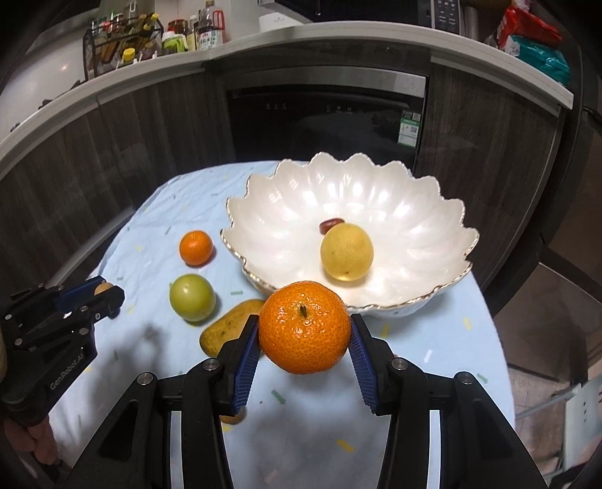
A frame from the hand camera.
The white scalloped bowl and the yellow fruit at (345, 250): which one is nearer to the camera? The yellow fruit.
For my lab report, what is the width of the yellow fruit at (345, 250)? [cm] 5.1 centimetres.
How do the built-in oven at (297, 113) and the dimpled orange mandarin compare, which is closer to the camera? The dimpled orange mandarin.
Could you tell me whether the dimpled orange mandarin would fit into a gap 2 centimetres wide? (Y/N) N.
